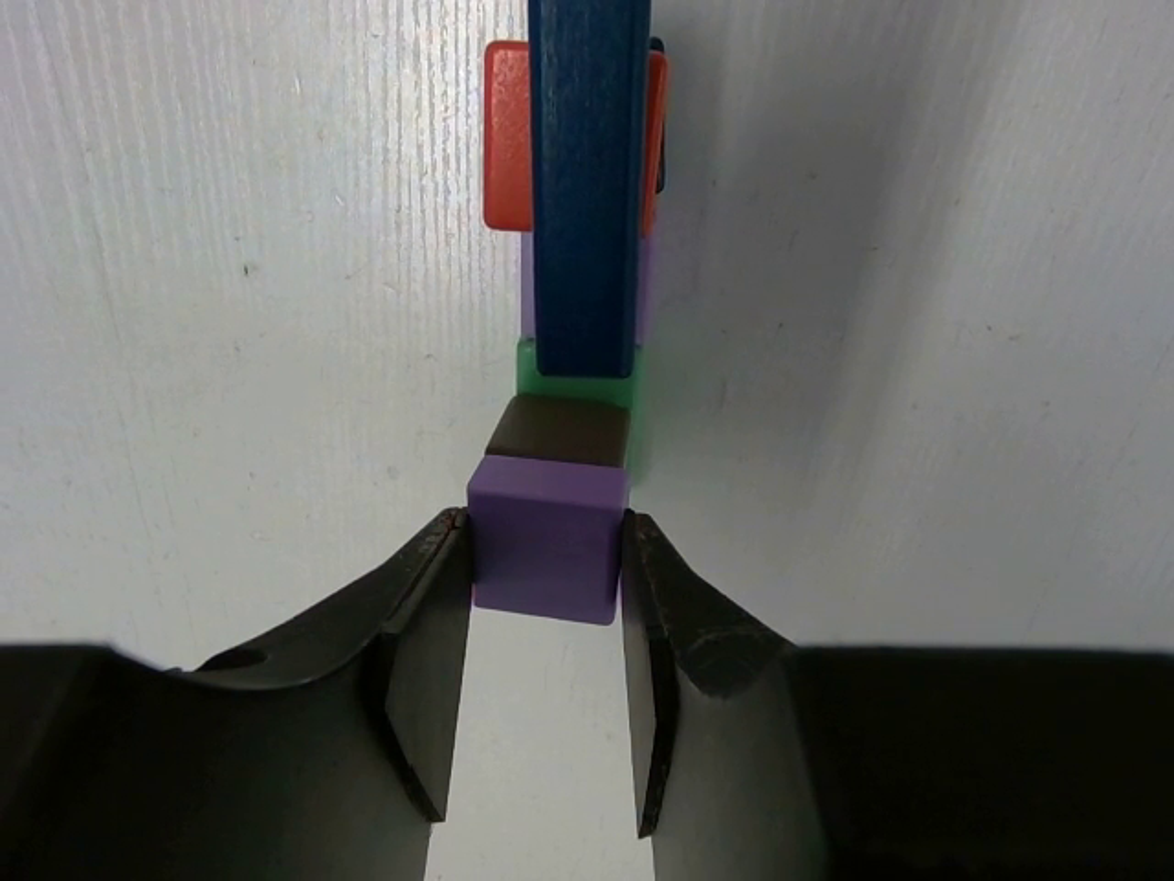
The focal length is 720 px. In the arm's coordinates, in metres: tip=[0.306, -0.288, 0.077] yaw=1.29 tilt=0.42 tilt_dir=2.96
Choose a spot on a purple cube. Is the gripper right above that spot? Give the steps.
Purple cube: at (543, 518)
Where the gripper would land: (547, 528)
Error right in the picture ≈ 0.000 m
Error up in the picture ≈ 0.009 m
Picture right, in the arm's axes = (cos(yaw), sin(yaw)) = (cos(1.29), sin(1.29)) = (0.277, 0.961)
Picture up, in the arm's axes = (-sin(yaw), cos(yaw)) = (-0.961, 0.277)
Move = error right · picture right + error up · picture up = 0.000 · (0.277, 0.961) + 0.009 · (-0.961, 0.277) = (-0.009, 0.002) m
New position = tip + move = (0.306, -0.288) + (-0.009, 0.002) = (0.297, -0.286) m
Length of the move = √((-0.009)² + 0.002²) = 0.009 m
Lined up (within 0.02 m)? 0.009 < 0.02, so yes
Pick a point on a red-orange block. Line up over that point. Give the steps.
Red-orange block: at (507, 206)
Where the gripper would land: (547, 528)
Error right in the picture ≈ -0.007 m
Error up in the picture ≈ 0.064 m
Picture right, in the arm's axes = (cos(yaw), sin(yaw)) = (cos(1.29), sin(1.29)) = (0.277, 0.961)
Picture up, in the arm's axes = (-sin(yaw), cos(yaw)) = (-0.961, 0.277)
Move = error right · picture right + error up · picture up = -0.007 · (0.277, 0.961) + 0.064 · (-0.961, 0.277) = (-0.063, 0.011) m
New position = tip + move = (0.306, -0.288) + (-0.063, 0.011) = (0.243, -0.277) m
Length of the move = √((-0.063)² + 0.011²) = 0.064 m
Lined up before the move (within 0.02 m)? 0.064 ≥ 0.02, so no
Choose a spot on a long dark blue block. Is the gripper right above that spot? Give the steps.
Long dark blue block: at (589, 44)
Where the gripper would land: (547, 528)
Error right in the picture ≈ 0.008 m
Error up in the picture ≈ 0.087 m
Picture right, in the arm's axes = (cos(yaw), sin(yaw)) = (cos(1.29), sin(1.29)) = (0.277, 0.961)
Picture up, in the arm's axes = (-sin(yaw), cos(yaw)) = (-0.961, 0.277)
Move = error right · picture right + error up · picture up = 0.008 · (0.277, 0.961) + 0.087 · (-0.961, 0.277) = (-0.081, 0.032) m
New position = tip + move = (0.306, -0.288) + (-0.081, 0.032) = (0.225, -0.256) m
Length of the move = √((-0.081)² + 0.032²) = 0.087 m
Lined up (within 0.02 m)? 0.087 ≥ 0.02, so no
